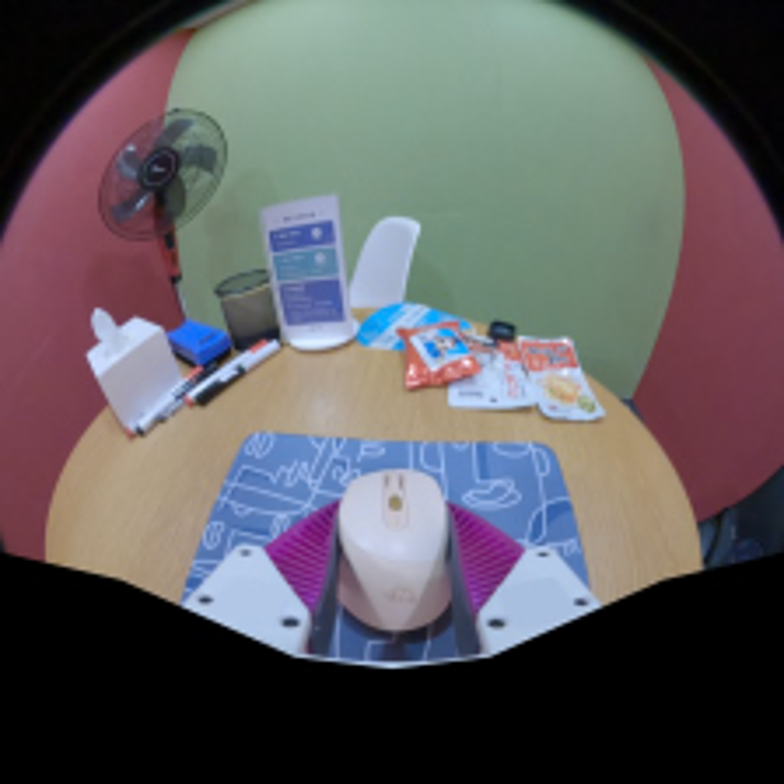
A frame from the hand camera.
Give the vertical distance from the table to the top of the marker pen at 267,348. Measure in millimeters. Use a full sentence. Measured up from the table, the highest point of the marker pen at 267,348 is at 16 mm.
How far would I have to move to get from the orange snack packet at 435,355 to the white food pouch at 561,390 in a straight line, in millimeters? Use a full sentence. The straight-line distance between the orange snack packet at 435,355 and the white food pouch at 561,390 is 160 mm.
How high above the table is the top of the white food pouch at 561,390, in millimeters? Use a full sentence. Measured up from the table, the highest point of the white food pouch at 561,390 is at 17 mm.
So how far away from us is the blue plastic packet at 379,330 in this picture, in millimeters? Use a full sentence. The range from the camera to the blue plastic packet at 379,330 is 438 mm.
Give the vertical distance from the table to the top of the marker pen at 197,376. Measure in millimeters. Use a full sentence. Measured up from the table, the highest point of the marker pen at 197,376 is at 15 mm.
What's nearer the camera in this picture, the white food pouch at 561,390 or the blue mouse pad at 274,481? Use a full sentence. Comparing the white food pouch at 561,390 and the blue mouse pad at 274,481, the smaller distance from the camera belongs to the blue mouse pad.
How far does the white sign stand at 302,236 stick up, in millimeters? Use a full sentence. The white sign stand at 302,236 stands 191 mm high.
